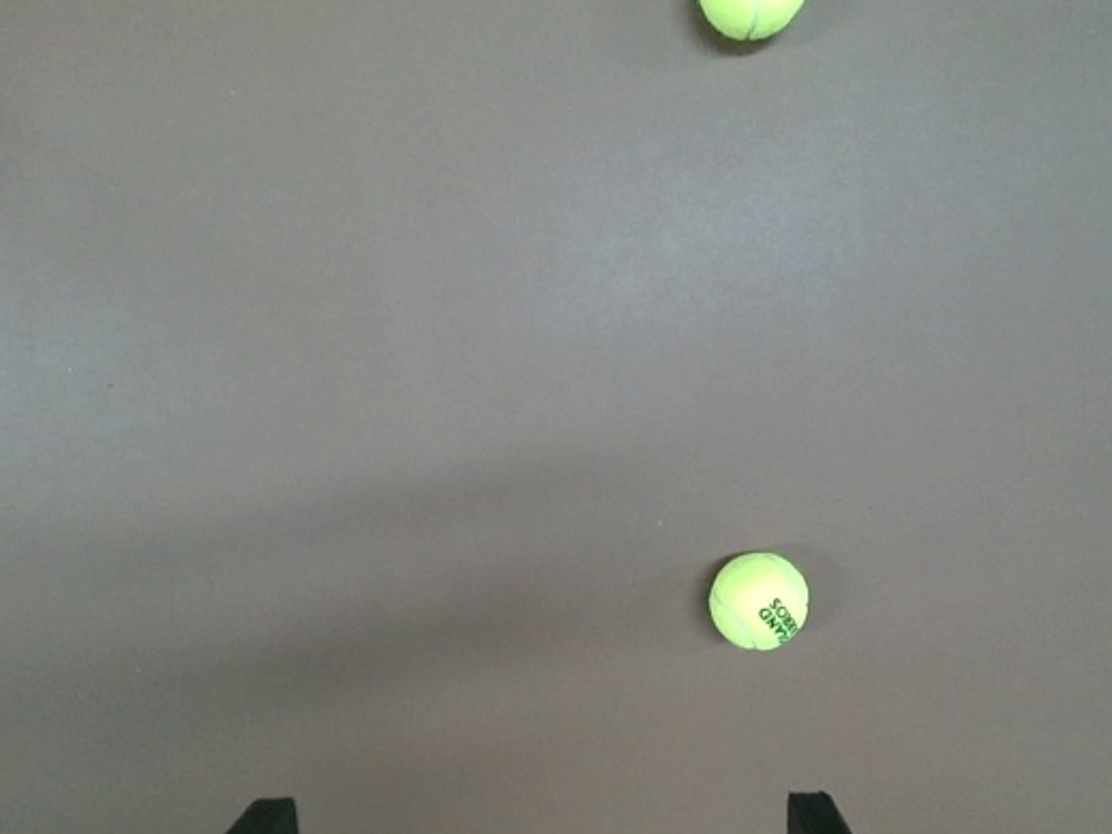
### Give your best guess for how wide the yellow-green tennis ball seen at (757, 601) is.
around 7cm

